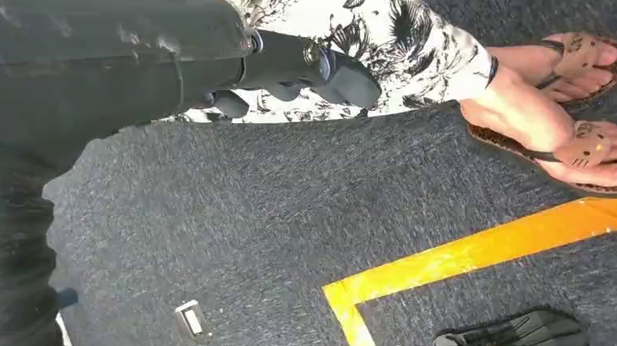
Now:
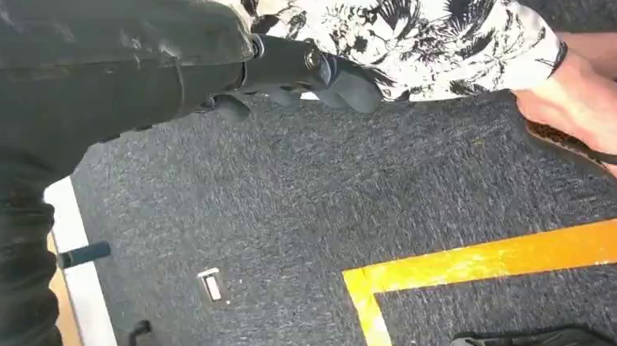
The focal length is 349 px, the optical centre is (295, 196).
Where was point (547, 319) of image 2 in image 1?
[515, 306]
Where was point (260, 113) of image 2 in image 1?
[226, 140]
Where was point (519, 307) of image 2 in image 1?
[490, 298]
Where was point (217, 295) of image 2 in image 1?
[197, 329]
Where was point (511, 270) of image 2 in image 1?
[477, 264]
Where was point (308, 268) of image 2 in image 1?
[288, 288]
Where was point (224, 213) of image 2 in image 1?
[198, 243]
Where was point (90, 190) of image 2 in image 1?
[53, 235]
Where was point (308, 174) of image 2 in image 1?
[278, 195]
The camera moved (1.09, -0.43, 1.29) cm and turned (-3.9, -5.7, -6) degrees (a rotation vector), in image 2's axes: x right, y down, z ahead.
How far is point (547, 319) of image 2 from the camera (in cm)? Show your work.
Same point in image 1: (515, 306)
Lens distortion: small
Without the rotation = (515, 306) rotated by (3.9, 5.7, 6) degrees = (549, 312)
Disparity in y = 312 - 319 = -7 px, too small to triangulate
Depth by eye ≈ 40.1 cm
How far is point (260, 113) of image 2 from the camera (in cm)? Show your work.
Same point in image 1: (226, 140)
Lens distortion: small
Without the rotation = (226, 140) rotated by (3.9, 5.7, 6) degrees = (268, 111)
Disparity in x = 268 - 260 = 8 px, too small to triangulate
Depth by eye ≈ 56.0 cm
